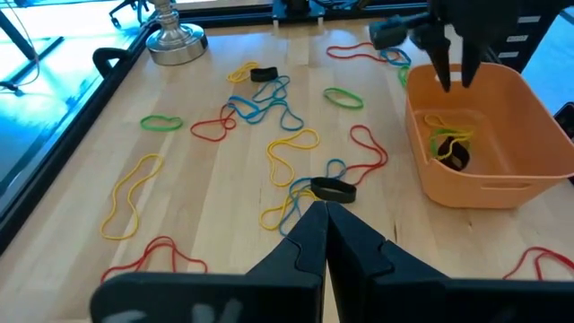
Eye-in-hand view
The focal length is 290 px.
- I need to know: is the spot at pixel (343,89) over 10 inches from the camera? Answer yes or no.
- yes
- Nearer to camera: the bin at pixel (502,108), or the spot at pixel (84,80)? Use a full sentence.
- When the bin at pixel (502,108) and the spot at pixel (84,80) are compared by distance to the camera, the closer is the bin at pixel (502,108).
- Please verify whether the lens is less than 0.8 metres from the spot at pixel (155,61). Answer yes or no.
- yes
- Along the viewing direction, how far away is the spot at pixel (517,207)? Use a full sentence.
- The camera is separated from the spot at pixel (517,207) by 346 millimetres.
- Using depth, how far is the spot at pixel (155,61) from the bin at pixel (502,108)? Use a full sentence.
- Going straight from the spot at pixel (155,61) to the bin at pixel (502,108) covers 647 millimetres.
